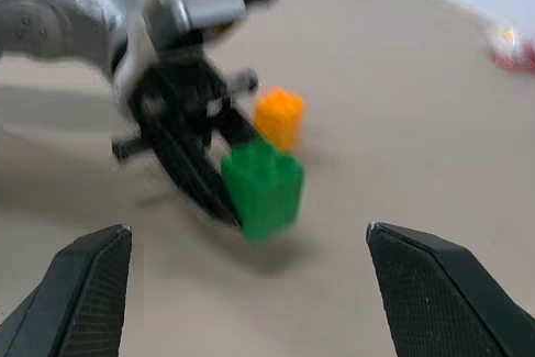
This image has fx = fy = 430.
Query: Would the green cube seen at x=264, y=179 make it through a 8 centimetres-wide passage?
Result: Yes
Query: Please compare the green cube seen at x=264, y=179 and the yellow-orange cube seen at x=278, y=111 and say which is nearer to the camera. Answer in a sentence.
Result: It looks like the green cube is nearer.
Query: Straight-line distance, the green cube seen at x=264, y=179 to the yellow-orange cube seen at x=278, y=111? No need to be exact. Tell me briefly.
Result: 11 centimetres or so.
